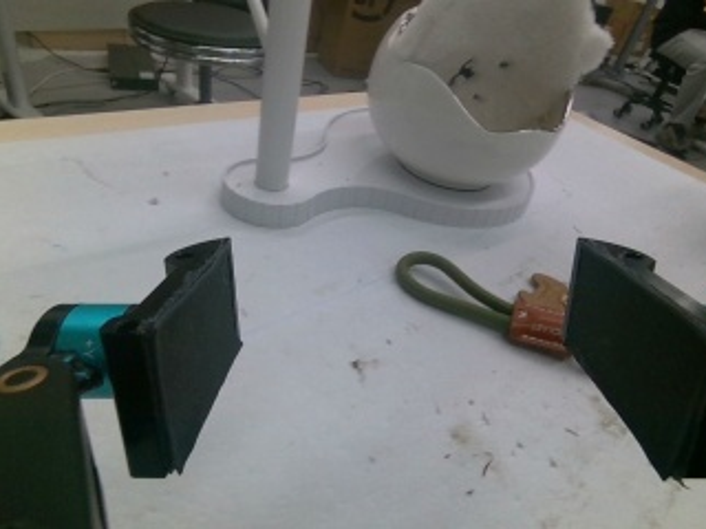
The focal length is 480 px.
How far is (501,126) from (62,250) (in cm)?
28.5

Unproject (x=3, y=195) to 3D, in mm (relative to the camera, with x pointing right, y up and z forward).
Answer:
(-186, 37, 256)

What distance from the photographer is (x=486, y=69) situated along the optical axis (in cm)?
30.2

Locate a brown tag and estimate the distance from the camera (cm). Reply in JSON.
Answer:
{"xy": [537, 320], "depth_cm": 23.8}

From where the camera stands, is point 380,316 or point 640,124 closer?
point 380,316

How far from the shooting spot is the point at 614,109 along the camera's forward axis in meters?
3.318

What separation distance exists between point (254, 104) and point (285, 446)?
0.341 metres

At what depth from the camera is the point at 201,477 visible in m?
0.161

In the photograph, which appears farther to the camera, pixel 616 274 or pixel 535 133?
pixel 535 133

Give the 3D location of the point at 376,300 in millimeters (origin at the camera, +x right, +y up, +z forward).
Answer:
(12, -19, 248)

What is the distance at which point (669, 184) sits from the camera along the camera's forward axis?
47.5 centimetres

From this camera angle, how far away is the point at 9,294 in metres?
0.205

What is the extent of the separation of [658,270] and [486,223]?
0.128 m

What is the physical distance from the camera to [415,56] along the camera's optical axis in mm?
281

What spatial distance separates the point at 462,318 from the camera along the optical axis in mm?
250

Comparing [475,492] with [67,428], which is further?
[475,492]

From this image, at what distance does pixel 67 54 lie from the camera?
2.101 meters

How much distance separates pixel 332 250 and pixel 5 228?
0.539 ft
